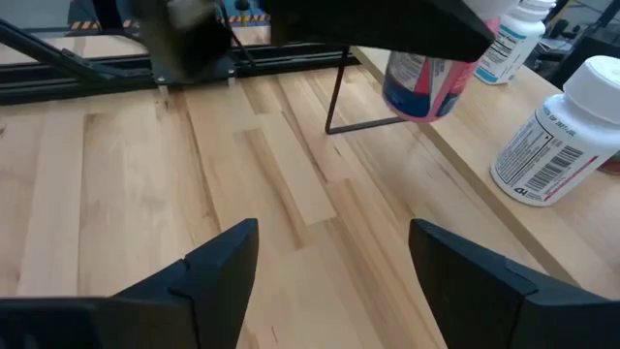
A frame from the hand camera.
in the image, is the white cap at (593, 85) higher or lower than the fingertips higher
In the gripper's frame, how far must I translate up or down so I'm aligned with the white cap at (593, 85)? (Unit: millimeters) up 42 millimeters
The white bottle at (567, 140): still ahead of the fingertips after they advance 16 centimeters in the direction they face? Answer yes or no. no
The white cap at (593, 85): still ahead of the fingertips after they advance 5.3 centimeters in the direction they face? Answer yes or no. yes
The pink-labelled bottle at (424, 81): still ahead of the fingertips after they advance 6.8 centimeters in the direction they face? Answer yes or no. no
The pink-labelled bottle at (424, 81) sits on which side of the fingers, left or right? right
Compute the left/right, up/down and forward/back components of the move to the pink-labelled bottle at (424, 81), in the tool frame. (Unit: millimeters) right 39 millimeters, up 46 millimeters and forward 43 millimeters
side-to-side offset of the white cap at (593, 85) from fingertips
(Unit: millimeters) right 148 millimeters
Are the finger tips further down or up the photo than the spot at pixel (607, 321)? up
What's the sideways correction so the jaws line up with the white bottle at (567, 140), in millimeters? right 145 millimeters
